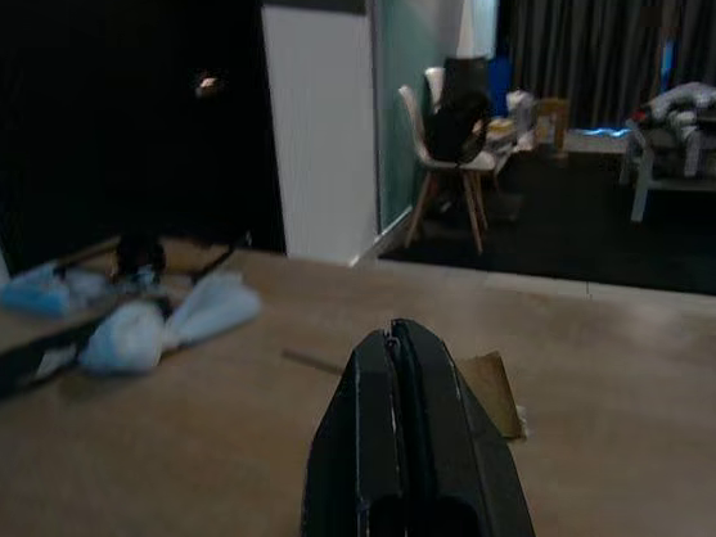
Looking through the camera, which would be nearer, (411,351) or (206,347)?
(411,351)

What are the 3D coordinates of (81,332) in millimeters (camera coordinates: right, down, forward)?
(-189, 43, 357)

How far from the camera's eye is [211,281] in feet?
1.30

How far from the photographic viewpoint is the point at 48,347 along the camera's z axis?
0.34 meters

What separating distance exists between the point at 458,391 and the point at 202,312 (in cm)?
33.0

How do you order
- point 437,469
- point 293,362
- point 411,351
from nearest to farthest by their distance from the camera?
point 437,469 < point 411,351 < point 293,362

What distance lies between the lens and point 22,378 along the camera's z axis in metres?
0.33

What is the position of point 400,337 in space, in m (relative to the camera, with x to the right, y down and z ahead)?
(0.008, 0.013, 0.097)

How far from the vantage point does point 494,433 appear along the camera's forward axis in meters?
0.08

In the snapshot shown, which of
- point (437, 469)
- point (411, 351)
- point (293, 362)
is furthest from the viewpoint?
point (293, 362)

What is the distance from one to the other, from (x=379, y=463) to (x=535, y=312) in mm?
357

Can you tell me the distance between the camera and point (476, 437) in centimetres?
7.4

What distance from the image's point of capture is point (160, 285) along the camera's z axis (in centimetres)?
44.2

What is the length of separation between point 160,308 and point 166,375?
0.06 meters

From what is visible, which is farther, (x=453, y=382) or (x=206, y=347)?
(x=206, y=347)

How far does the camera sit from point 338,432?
3.07 inches

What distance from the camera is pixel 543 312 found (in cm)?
40.0

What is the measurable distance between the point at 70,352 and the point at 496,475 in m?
0.35

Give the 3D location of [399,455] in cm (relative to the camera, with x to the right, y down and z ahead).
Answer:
(0.6, 2.6, 7.3)

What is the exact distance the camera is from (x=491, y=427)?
0.261 feet
